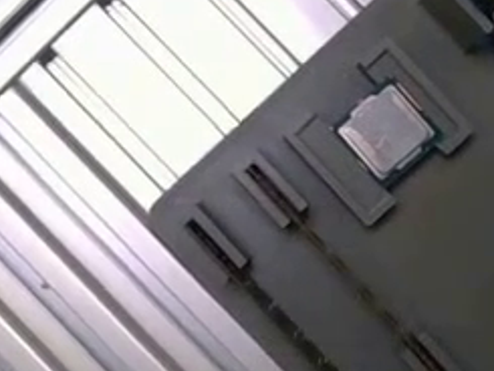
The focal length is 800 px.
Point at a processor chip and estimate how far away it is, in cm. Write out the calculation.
Position in the image: (386, 128)
Edges: (361, 101), (413, 161)
Size in the image = sqrt((413 - 361)^2 + (161 - 101)^2) = 79 px
True size: about 3.5 cm
Distance = focal length * true size / size in the image = 800 * 3.5 / 79 = 35.4 cm
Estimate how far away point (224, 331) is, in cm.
37.6
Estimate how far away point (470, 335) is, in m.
0.365
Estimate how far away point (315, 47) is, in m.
0.372
